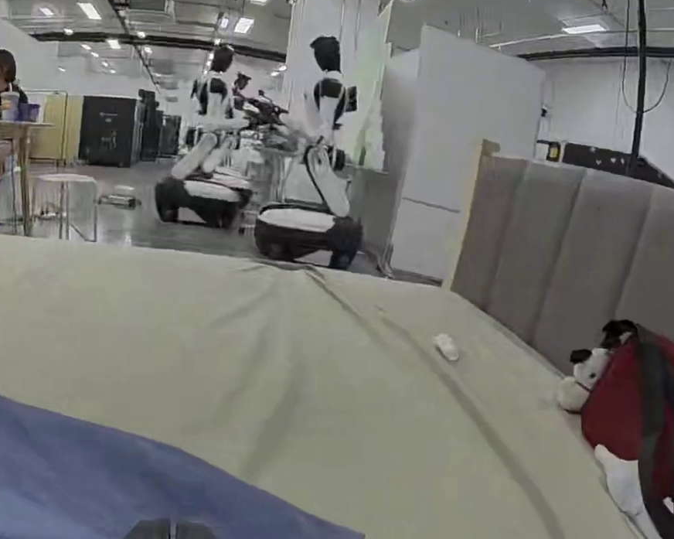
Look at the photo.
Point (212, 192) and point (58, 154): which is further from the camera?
point (58, 154)

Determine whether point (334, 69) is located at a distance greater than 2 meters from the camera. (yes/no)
yes

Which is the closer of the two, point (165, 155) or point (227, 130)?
point (227, 130)

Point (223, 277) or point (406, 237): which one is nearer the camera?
point (223, 277)

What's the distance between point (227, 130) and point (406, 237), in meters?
1.62 meters

